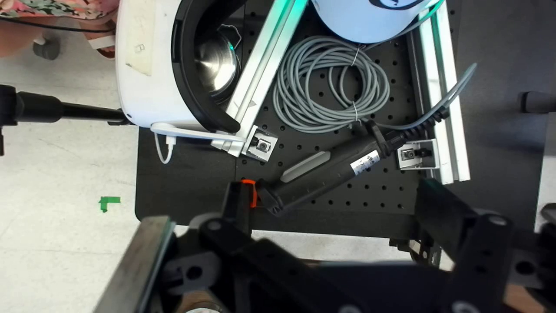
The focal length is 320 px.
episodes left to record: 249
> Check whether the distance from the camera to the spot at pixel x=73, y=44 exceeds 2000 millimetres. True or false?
false
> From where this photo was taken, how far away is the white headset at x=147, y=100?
332 millimetres
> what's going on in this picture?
a robot gripper is over a dark table with a perforated black plate, a coil of grey cable, metal rails, a shiny metal container and a white device with a black band.
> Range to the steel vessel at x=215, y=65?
436 millimetres
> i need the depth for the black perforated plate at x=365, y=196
488 millimetres
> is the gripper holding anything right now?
it doesn't look like it's holding anything
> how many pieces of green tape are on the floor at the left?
just one
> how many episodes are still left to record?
249 episodes
